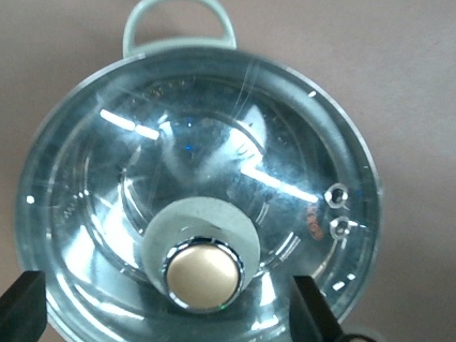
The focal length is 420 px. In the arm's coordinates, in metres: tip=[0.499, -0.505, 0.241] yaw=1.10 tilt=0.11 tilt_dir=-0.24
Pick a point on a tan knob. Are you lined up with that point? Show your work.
Tan knob: pixel (203, 274)
Spot straight below the gripper: (172, 232)
Error right in the image ≈ 0.016 m
Error up in the image ≈ -0.019 m
Image right, in the arm's axes = (cos(yaw), sin(yaw)) = (cos(1.10), sin(1.10)) = (0.454, 0.891)
Image up, in the arm's axes = (-sin(yaw), cos(yaw)) = (-0.891, 0.454)
Move = error right * image right + error up * image up = 0.016 * (0.454, 0.891) + (-0.019) * (-0.891, 0.454) = (0.024, 0.006) m
Goal = tip + move = (0.499, -0.505) + (0.024, 0.006) = (0.523, -0.499) m
Length of the move = sqrt(0.024^2 + 0.006^2) = 0.025 m
Lined up (within 0.02 m)? 0.025 >= 0.02, so no
